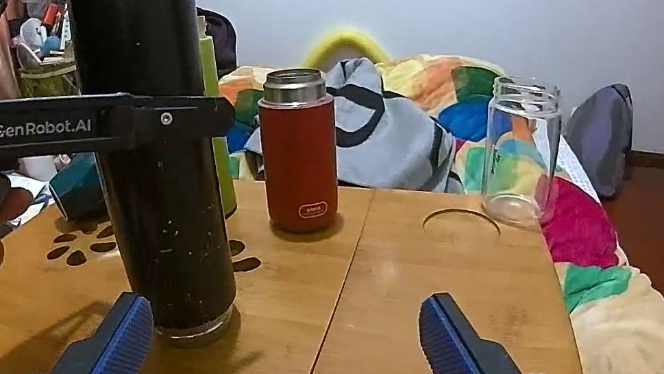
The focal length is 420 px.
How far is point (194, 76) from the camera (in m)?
0.188
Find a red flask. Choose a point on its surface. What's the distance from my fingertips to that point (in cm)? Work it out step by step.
Where the fingertips would meet: at (284, 309), depth ≈ 12.9 cm
Red flask: at (297, 106), depth ≈ 31.1 cm
Ahead = object depth − fingertip depth = 31.1 − 12.9 = 18.2 cm
Right of the fingertips ≈ 1.1 cm
Down from the fingertips ≈ -10.0 cm
Straight-line distance = √(ahead² + right² + down²) = √(18.2² + 1.1² + (-10.0)²) = 20.8 cm
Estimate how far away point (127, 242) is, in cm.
20.7
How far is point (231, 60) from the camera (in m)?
1.176
